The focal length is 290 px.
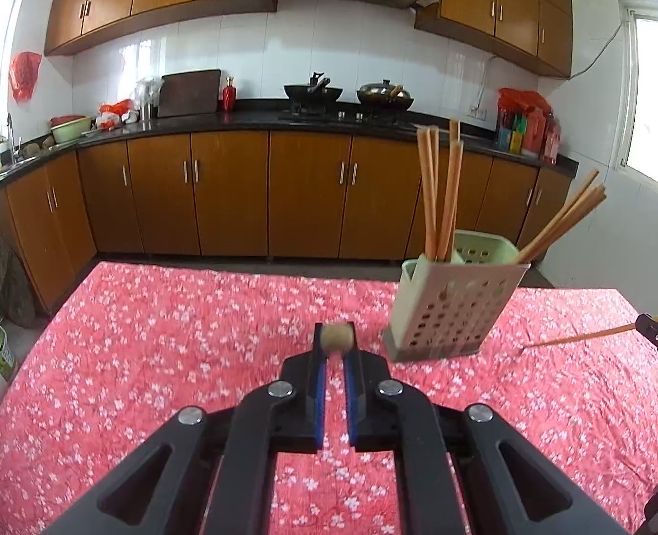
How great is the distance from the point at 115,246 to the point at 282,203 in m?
1.107

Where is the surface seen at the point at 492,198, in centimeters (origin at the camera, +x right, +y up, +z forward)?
(95.8, 40.2, 148.4)

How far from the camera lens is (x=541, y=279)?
68.68 inches

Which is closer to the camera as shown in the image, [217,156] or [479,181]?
[217,156]

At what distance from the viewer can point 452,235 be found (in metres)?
0.232

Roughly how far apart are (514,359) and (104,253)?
205.9 centimetres

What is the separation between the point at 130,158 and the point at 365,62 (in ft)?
4.934

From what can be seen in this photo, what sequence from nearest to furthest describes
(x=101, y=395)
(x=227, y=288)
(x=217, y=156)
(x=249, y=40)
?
(x=101, y=395)
(x=227, y=288)
(x=217, y=156)
(x=249, y=40)

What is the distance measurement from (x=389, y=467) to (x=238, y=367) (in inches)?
7.52

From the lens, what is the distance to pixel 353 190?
1412 millimetres

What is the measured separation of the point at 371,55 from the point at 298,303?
5.931ft

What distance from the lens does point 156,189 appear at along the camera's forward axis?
129.1 cm

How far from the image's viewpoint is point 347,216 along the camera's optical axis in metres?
1.494

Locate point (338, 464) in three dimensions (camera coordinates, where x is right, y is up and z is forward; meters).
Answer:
(0.008, -0.178, 0.220)

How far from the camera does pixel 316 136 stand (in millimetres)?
1248

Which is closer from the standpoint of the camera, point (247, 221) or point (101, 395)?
point (101, 395)

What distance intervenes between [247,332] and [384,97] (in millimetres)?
1440

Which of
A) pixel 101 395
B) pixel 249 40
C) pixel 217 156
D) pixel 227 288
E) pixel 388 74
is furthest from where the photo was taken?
pixel 388 74

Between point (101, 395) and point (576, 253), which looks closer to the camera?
point (101, 395)

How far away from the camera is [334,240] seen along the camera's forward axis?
1566 millimetres

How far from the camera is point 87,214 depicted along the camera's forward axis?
4.258 ft

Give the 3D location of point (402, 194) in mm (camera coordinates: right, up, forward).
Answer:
(383, 375, 1446)

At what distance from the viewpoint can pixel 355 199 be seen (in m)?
1.442
